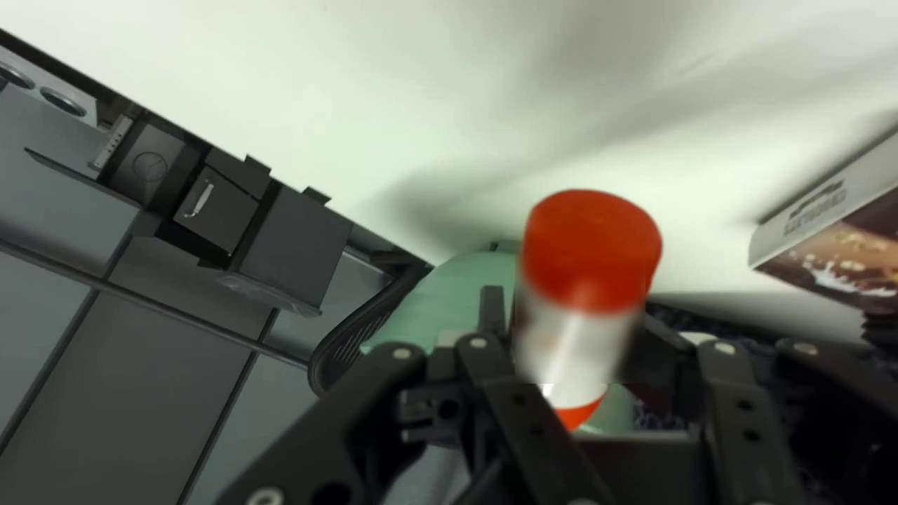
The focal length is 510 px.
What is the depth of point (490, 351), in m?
0.122
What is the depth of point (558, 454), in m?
0.083
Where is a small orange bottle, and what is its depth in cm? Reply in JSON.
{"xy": [591, 251], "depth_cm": 12.6}
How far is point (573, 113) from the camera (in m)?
0.177
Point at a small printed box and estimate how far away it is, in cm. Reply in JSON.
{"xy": [824, 246], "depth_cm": 15.8}
